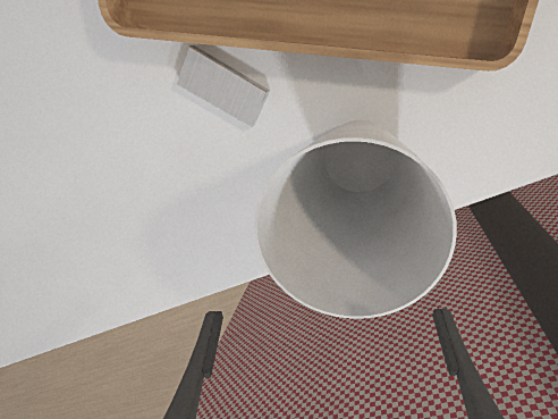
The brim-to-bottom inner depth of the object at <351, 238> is 125 mm.
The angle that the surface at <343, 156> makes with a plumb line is 90 degrees.
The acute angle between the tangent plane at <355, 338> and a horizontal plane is 90 degrees.
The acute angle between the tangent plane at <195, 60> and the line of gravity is 90 degrees.
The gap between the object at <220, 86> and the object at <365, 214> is 49 mm.
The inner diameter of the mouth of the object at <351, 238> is 81 mm.
